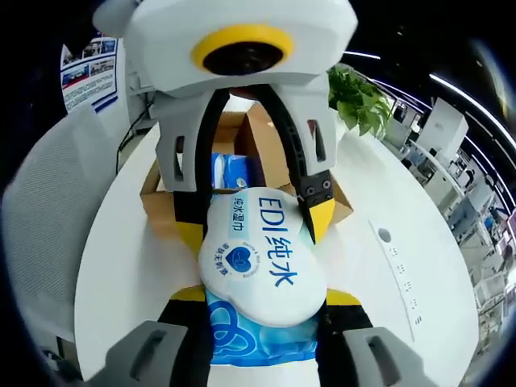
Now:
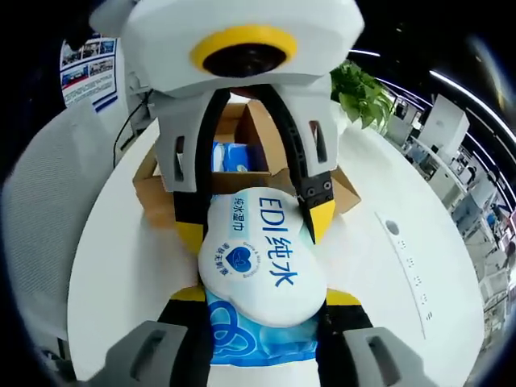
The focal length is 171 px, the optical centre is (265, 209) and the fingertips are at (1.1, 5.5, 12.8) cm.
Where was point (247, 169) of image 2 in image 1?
[246, 183]
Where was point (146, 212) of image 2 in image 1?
[149, 218]
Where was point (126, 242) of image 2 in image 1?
[130, 246]
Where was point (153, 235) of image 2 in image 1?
[156, 239]
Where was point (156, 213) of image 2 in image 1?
[160, 221]
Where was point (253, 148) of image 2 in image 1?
[252, 160]
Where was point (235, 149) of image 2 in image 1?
[234, 161]
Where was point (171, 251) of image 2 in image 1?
[172, 254]
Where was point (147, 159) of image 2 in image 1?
[152, 171]
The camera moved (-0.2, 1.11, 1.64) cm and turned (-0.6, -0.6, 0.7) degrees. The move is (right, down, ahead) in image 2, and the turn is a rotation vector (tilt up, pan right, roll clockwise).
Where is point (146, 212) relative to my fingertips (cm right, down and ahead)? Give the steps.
Same point in image 1: (149, 218)
Lens distortion: too large to triangulate
Depth ≈ 17.6 cm
Right of the camera ≈ -15.0 cm
Down from the camera ≈ 0.4 cm
Offset = (right, down, depth) - fingertips = (-15.0, 0.4, 17.6) - (1.1, 5.5, 12.8) = (-16.1, -5.1, 4.8) cm
Between the fingers? no
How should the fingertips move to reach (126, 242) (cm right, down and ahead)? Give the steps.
Same point in image 1: (130, 246)
Lens distortion: too large to triangulate
Depth ≈ 17.7 cm
Right of the camera ≈ -19.6 cm
Down from the camera ≈ 4.6 cm
Offset = (right, down, depth) - fingertips = (-19.6, 4.6, 17.7) - (1.1, 5.5, 12.8) = (-20.7, -0.9, 4.9) cm
Between the fingers? no
